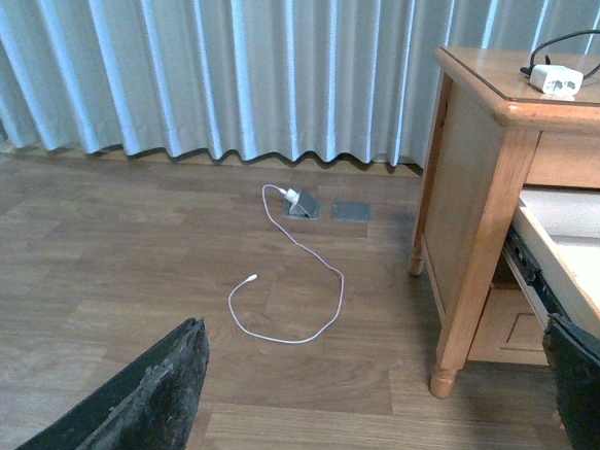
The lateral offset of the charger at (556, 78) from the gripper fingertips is 23.0cm right.
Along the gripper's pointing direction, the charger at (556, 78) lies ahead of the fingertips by 38.3cm.
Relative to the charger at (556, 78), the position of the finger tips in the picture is lower.
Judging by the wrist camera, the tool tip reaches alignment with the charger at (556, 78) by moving up.
